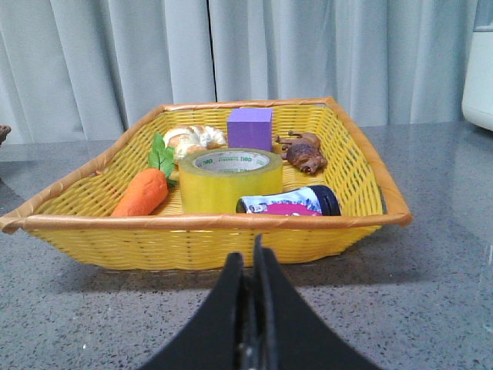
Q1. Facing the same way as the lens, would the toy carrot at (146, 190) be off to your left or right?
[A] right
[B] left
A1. [B] left

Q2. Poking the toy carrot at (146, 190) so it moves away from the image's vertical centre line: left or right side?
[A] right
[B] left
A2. [A] right

